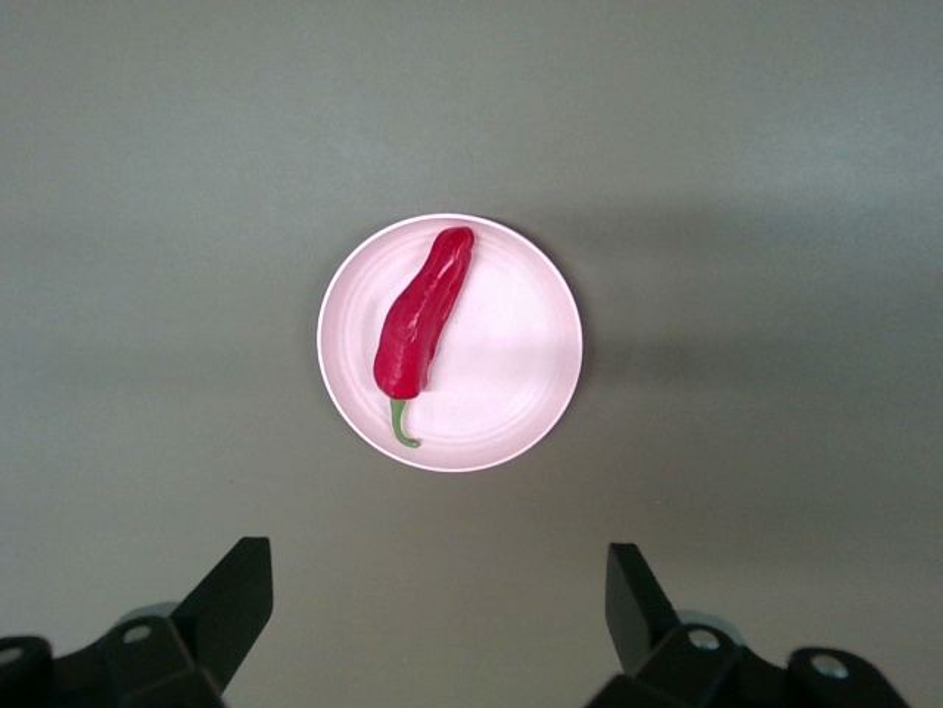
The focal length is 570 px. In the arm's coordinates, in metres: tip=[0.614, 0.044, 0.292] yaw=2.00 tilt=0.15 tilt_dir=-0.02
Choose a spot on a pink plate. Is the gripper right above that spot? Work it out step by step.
Pink plate: at (506, 368)
Where the gripper would land: (487, 356)
Error right in the picture ≈ 0.014 m
Error up in the picture ≈ -0.010 m
Picture right, in the arm's axes = (cos(yaw), sin(yaw)) = (cos(2.00), sin(2.00)) = (-0.416, 0.909)
Picture up, in the arm's axes = (-sin(yaw), cos(yaw)) = (-0.909, -0.416)
Move = error right × picture right + error up × picture up = 0.014 × (-0.416, 0.909) + (-0.010) × (-0.909, -0.416) = (0.003, 0.017) m
Goal = tip + move = (0.614, 0.044) + (0.003, 0.017) = (0.617, 0.061) m
Distance to move = √(0.003² + 0.017²) = 0.017 m
Lined up (within 0.02 m)? 0.017 < 0.02, so yes
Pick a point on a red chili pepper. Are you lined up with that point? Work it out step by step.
Red chili pepper: at (417, 317)
Where the gripper would land: (487, 356)
Error right in the picture ≈ -0.046 m
Error up in the picture ≈ 0.036 m
Picture right, in the arm's axes = (cos(yaw), sin(yaw)) = (cos(2.00), sin(2.00)) = (-0.416, 0.909)
Picture up, in the arm's axes = (-sin(yaw), cos(yaw)) = (-0.909, -0.416)
Move = error right × picture right + error up × picture up = -0.046 × (-0.416, 0.909) + 0.036 × (-0.909, -0.416) = (-0.014, -0.057) m
Goal = tip + move = (0.614, 0.044) + (-0.014, -0.057) = (0.600, -0.013) m
Distance to move = √((-0.014)² + (-0.057)²) = 0.059 m
Lined up (within 0.02 m)? 0.059 ≥ 0.02, so no
